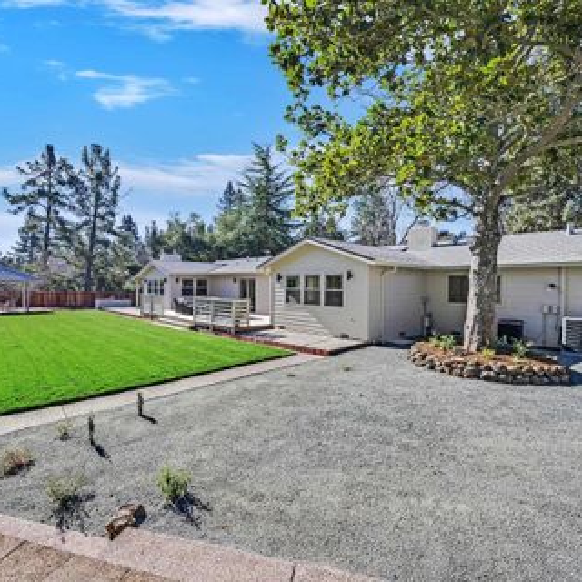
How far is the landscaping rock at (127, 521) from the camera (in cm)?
341.8
